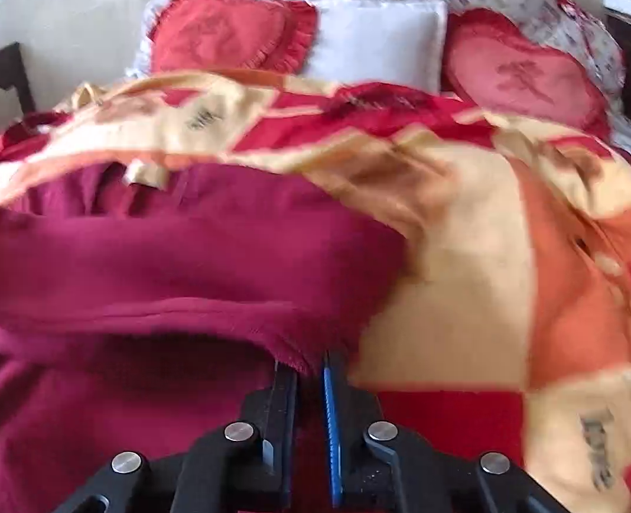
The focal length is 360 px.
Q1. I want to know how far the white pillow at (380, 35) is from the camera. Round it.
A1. 63cm

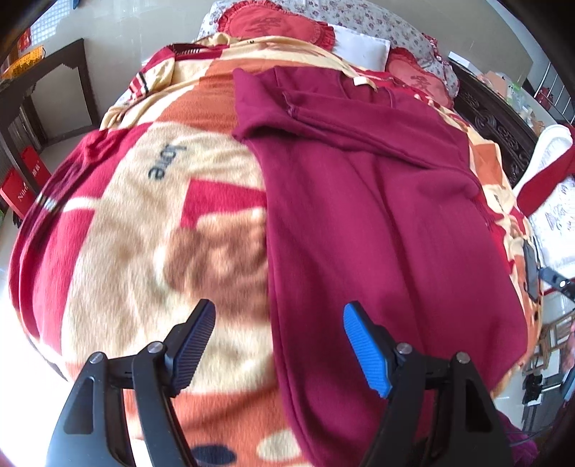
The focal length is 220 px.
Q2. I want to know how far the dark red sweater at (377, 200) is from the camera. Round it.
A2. 19cm

